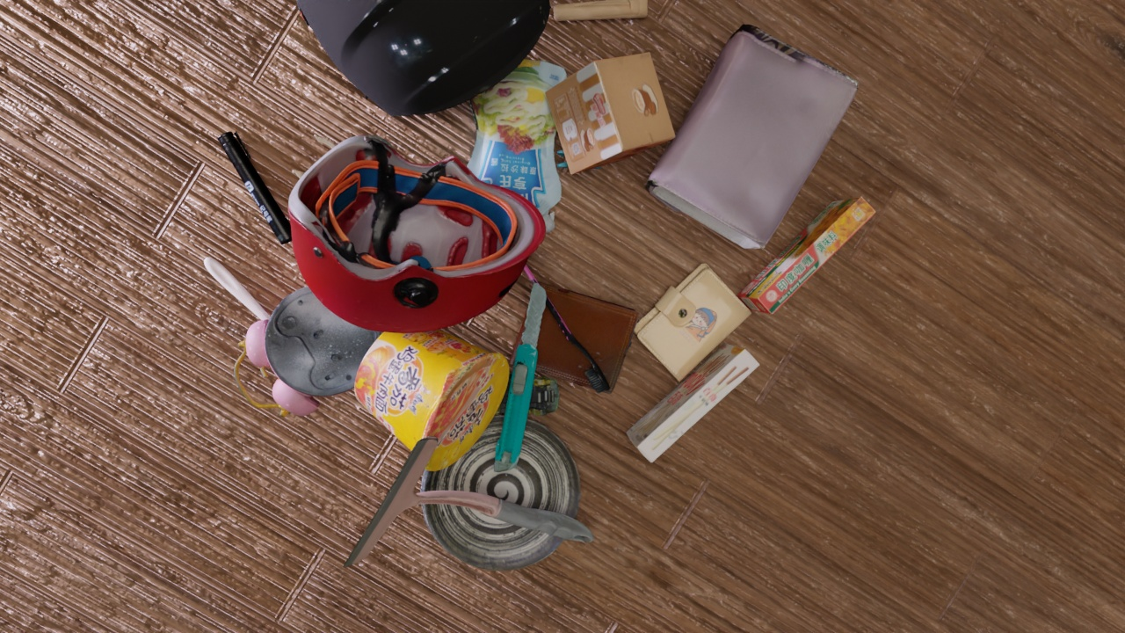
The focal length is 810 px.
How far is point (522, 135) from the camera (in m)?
0.86
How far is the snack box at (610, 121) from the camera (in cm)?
84.3
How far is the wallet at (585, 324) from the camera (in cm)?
90.1
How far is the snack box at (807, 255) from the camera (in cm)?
88.8
